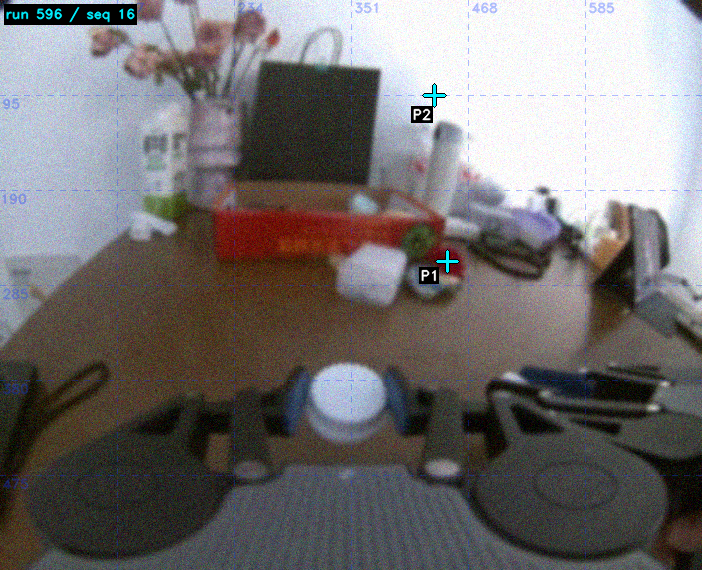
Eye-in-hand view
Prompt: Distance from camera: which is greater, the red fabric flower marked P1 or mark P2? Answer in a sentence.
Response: When the red fabric flower marked P1 and mark P2 are compared by camera distance, the farther is mark P2.

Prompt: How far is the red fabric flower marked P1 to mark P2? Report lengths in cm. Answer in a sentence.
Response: The direct distance between the red fabric flower marked P1 and mark P2 works out to 51.5 centimetres.

